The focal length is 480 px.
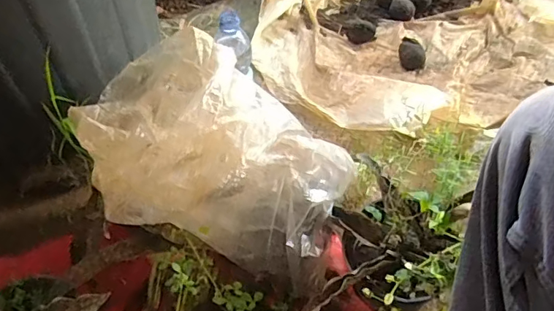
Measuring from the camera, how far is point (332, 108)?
0.872 m

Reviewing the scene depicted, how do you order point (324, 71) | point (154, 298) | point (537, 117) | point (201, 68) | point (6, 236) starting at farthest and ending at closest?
point (324, 71) → point (6, 236) → point (154, 298) → point (201, 68) → point (537, 117)

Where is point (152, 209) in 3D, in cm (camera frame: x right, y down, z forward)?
(-14.3, 6.2, 55.7)

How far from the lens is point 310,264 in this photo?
1.983 ft

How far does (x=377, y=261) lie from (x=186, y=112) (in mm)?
286

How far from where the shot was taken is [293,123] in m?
0.552

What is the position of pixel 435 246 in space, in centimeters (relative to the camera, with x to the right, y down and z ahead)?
(19.5, 11.2, 59.6)

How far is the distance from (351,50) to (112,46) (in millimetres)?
524

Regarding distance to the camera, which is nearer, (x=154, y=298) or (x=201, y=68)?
(x=201, y=68)

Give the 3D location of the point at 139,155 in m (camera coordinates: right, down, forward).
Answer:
(-0.155, 0.000, 0.549)

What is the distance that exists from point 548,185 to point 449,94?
495mm

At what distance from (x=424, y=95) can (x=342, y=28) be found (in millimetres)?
321

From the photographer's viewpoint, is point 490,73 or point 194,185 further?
point 490,73

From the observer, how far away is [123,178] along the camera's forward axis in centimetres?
55.2

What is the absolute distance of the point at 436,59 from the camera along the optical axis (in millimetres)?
1000

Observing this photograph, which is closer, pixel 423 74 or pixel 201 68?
pixel 201 68

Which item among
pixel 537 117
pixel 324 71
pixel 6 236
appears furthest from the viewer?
pixel 324 71

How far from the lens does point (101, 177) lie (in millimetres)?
556

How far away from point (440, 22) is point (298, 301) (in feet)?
2.347

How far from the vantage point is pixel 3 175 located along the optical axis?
0.803 m

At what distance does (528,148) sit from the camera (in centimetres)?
35.5

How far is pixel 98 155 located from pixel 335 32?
65.0cm

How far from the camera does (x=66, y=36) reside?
0.614 metres
